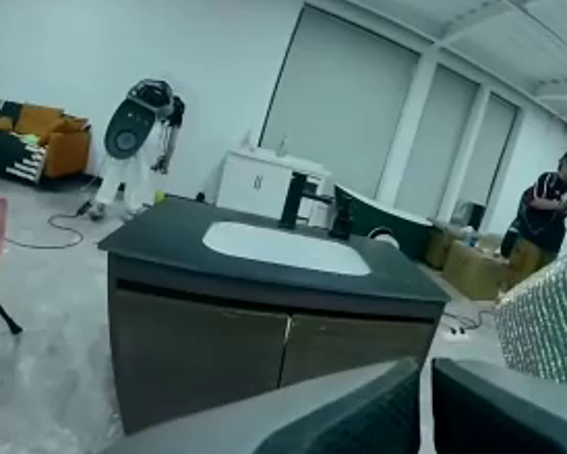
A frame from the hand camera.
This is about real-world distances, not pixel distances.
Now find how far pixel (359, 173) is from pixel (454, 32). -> That's roughly 196.1 cm.
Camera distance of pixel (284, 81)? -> Close to 338.2 cm.
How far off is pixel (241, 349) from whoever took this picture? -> It's roughly 69.7 cm from the lens.
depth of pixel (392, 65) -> It's 332.1 cm away.
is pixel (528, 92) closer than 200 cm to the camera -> No
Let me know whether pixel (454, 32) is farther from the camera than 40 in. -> Yes
